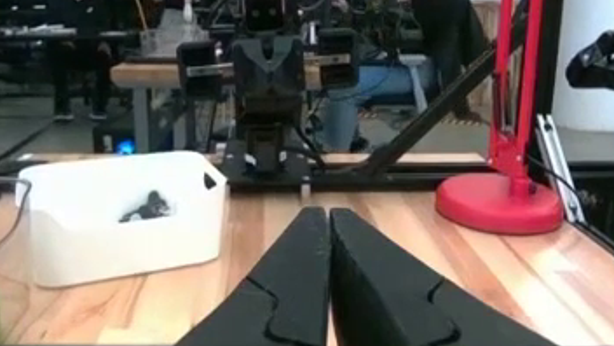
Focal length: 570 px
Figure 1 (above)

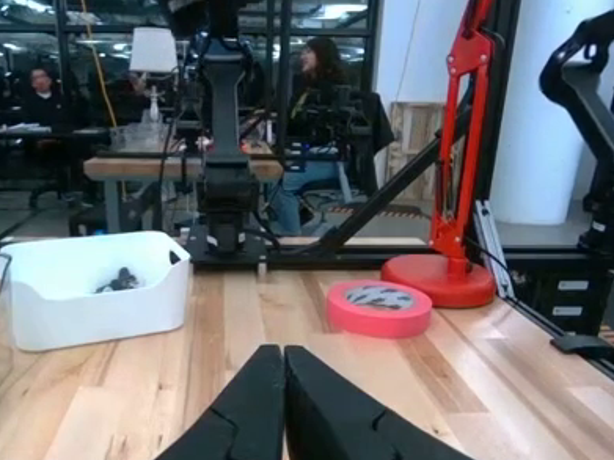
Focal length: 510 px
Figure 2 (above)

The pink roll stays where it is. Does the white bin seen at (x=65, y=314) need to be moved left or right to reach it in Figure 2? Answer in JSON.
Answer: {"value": "right"}
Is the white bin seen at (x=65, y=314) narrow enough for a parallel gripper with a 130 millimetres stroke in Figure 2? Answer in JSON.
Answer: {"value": false}
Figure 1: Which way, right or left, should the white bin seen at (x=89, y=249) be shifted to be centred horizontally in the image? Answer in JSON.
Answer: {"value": "right"}
